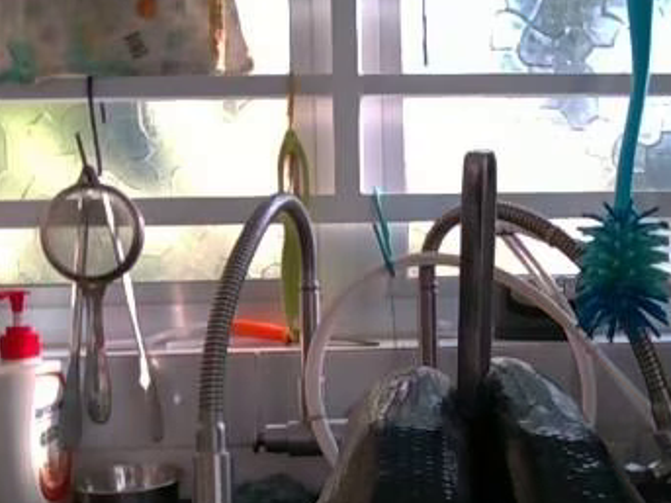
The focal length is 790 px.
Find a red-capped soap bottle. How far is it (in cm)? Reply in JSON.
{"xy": [22, 423], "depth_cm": 57.5}
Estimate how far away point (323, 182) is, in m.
0.660
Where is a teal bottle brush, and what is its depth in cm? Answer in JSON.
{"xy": [623, 245], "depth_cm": 48.3}
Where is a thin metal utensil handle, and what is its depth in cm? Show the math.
Location: (476, 267)
Edges: (474, 394), (479, 151)
Apparent span = sqrt((479 - 474)^2 + (394 - 151)^2) = 243 px
Actual span ≈ 3.0 cm
Depth = focal length * actual span / apparent span = 790 * 3.0 / 243 = 9.8 cm
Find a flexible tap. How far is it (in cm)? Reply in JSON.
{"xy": [216, 345], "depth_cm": 44.9}
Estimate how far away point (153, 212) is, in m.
0.651
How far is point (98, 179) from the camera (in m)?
0.622
